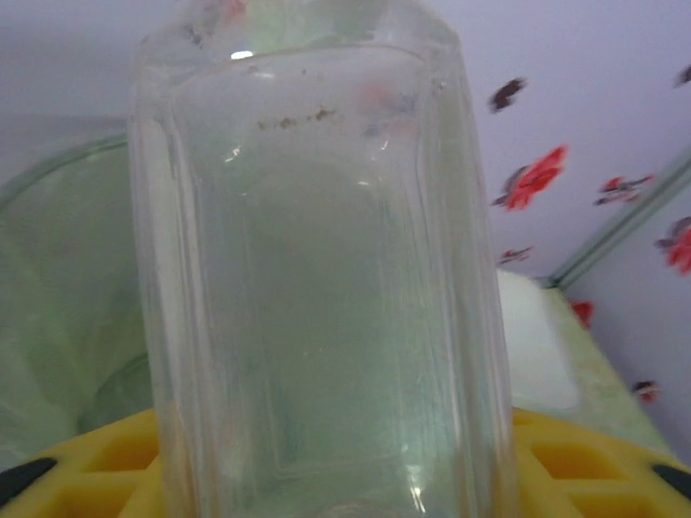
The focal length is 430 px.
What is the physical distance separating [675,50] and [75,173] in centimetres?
62.7

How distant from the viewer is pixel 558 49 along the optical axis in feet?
1.44

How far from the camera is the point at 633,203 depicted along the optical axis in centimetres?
73.6

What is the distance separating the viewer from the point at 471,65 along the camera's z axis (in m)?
0.42

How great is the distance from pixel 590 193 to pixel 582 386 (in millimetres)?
311

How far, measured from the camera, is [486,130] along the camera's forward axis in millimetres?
498

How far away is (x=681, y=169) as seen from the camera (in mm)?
677

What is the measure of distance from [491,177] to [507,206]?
86mm

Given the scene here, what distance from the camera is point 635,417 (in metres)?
0.67

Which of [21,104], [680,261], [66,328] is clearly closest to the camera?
[66,328]

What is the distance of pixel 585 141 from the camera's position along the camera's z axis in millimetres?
571

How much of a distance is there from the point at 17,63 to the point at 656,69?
64.9 centimetres

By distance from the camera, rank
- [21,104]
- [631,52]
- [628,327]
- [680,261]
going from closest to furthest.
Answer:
[21,104] < [631,52] < [680,261] < [628,327]

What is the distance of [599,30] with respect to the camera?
1.438 feet

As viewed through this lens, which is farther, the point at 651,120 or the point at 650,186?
the point at 650,186

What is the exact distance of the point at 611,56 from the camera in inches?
18.50

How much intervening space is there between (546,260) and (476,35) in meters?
0.53

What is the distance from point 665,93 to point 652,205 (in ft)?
0.78

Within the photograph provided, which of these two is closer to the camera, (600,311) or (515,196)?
(515,196)

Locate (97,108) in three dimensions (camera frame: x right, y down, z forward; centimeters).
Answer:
(-20.2, -12.2, 34.2)

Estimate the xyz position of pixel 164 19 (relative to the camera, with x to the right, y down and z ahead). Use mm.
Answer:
(-133, -176, 309)

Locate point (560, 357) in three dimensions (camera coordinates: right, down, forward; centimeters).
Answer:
(28.8, 13.3, 56.4)

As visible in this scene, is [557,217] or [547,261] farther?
[547,261]
